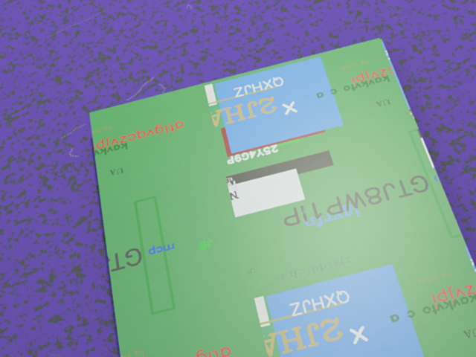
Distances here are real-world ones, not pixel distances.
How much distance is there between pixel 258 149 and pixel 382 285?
0.327ft

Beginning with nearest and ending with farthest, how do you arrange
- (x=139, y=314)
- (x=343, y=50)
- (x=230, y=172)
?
(x=139, y=314) < (x=230, y=172) < (x=343, y=50)

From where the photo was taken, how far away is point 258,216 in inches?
19.10

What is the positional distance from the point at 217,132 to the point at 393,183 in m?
0.093

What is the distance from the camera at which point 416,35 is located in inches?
21.98

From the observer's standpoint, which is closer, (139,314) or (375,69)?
(139,314)

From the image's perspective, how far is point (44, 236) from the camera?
515 millimetres

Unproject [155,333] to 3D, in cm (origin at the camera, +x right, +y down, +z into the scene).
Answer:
(-3.5, 6.7, 45.5)

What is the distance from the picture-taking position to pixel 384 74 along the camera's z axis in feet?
1.730

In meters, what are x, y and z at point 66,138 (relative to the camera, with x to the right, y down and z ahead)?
(-0.090, -0.021, 0.555)

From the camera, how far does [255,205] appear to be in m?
0.489

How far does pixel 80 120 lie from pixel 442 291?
221mm

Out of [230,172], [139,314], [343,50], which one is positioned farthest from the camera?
[343,50]

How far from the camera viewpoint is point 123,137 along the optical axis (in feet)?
1.743

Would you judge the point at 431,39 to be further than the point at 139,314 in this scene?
Yes

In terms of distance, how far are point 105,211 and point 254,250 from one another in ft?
0.255

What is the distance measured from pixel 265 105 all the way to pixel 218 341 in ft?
0.442

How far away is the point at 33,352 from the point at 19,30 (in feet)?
0.723

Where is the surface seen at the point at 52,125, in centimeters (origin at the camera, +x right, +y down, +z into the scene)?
(-9.9, -2.8, 56.3)

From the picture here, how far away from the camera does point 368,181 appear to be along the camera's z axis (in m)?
0.486

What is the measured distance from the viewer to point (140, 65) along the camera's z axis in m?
0.581

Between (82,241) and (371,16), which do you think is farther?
(371,16)

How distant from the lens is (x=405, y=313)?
440 mm
